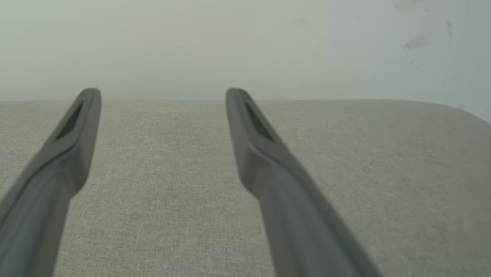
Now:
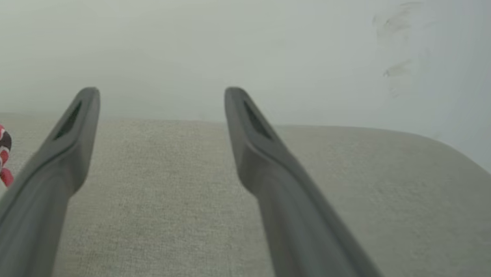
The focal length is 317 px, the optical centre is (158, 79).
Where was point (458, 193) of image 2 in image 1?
[477, 154]
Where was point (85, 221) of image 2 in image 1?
[125, 187]
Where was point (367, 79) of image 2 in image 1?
[386, 52]
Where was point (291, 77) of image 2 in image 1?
[310, 54]
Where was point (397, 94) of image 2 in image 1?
[417, 66]
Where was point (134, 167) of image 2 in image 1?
[165, 141]
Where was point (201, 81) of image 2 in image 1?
[221, 61]
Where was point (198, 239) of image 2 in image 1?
[229, 199]
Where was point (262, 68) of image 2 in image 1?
[281, 45]
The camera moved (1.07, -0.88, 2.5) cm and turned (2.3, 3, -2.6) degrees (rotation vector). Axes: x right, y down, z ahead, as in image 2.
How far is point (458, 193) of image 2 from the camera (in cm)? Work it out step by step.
In image 1: (477, 154)
Lens distortion: too large to triangulate
Depth by eye ≈ 30.4 cm
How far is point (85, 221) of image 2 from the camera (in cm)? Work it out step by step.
In image 1: (125, 187)
Lens distortion: small
Without the rotation = (125, 187) rotated by (-2.3, -3, 2.6) degrees = (102, 200)
Shift in y = 200 - 221 = -21 px
Pixels from centre = 200 - 79 = 121 px
Depth = (focal length * move down - pixels from centre * move ahead) / shift = (317 * (-0.88) - 121 * 2.5) / (-21) = (-278.96 - 302.5) / (-21) = -581.46 / (-21) = 27.7 cm
